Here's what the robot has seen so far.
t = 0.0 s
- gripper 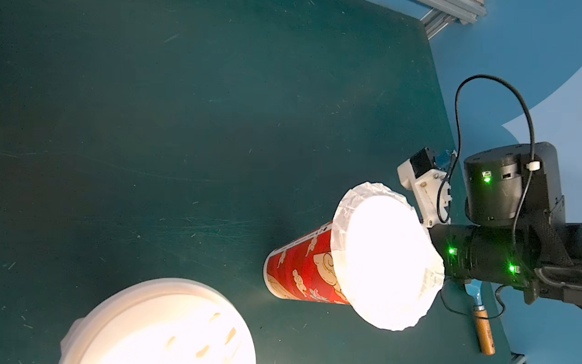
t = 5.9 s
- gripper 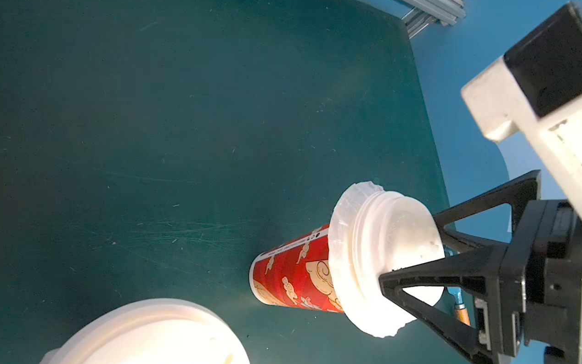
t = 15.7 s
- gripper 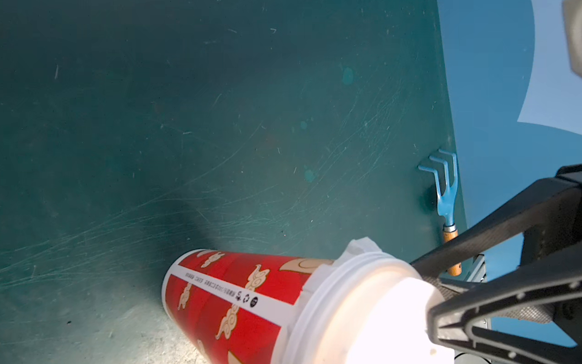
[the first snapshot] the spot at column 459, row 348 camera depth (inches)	19.6
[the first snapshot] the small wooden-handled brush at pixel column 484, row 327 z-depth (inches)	20.5
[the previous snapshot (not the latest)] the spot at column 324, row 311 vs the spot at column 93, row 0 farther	spot at column 324, row 311
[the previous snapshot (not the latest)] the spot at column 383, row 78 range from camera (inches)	23.5
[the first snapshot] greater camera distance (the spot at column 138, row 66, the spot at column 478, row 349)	spot at column 478, row 349
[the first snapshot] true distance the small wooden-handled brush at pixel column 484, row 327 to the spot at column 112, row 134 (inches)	25.1
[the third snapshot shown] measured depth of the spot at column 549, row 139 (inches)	17.8
